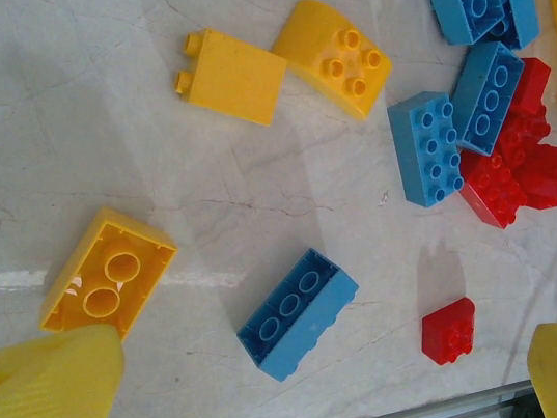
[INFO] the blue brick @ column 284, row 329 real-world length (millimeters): 63
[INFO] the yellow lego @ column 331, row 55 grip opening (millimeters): 33
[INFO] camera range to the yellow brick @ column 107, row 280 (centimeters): 16.2
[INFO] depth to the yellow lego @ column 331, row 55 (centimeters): 19.1
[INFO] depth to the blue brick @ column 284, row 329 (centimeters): 21.5
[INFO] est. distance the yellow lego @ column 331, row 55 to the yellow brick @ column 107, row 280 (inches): 5.4
